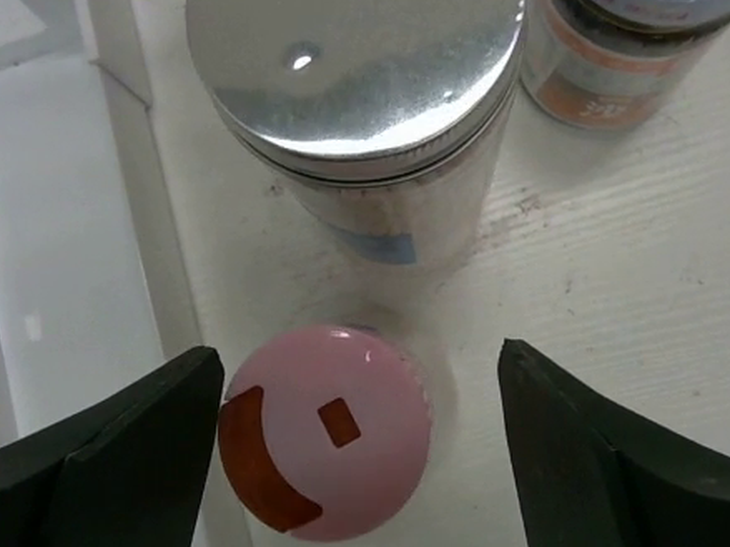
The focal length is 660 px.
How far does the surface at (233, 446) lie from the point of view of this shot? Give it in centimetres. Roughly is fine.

Approximately 14 cm.

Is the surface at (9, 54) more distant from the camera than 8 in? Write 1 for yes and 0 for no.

1

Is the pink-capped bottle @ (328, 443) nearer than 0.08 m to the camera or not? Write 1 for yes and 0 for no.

0

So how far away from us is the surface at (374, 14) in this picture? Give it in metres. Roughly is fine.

Somewhere near 0.11 m.

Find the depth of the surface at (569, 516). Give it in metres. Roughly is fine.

That's 0.09 m.

